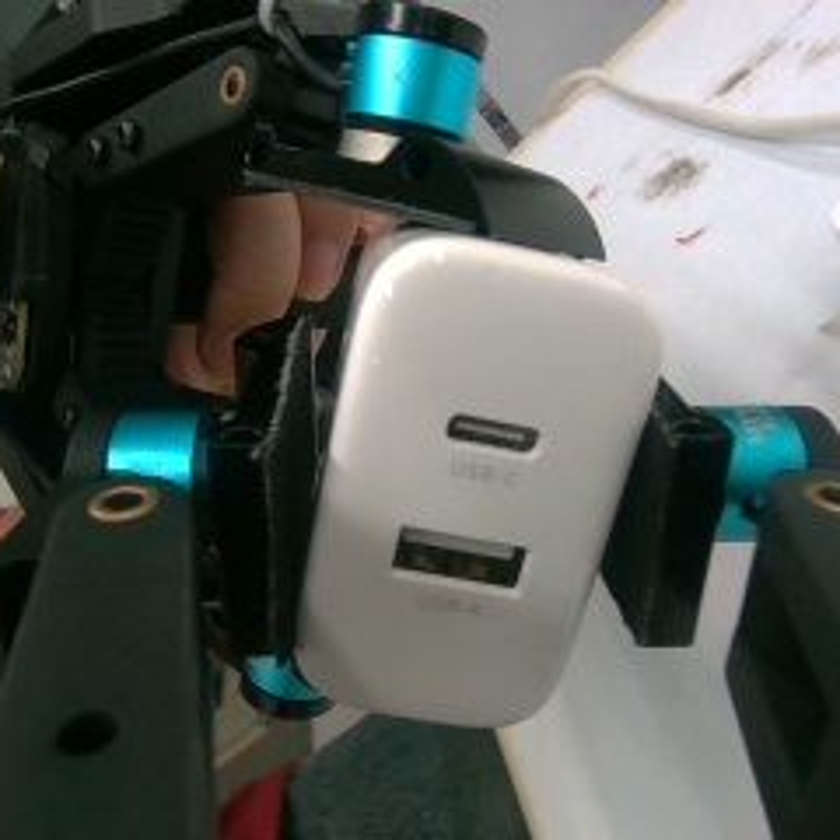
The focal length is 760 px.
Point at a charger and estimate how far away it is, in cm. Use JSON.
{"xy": [477, 474], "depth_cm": 8.7}
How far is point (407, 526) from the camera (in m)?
0.09
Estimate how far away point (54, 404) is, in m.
0.14
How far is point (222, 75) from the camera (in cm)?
10.5
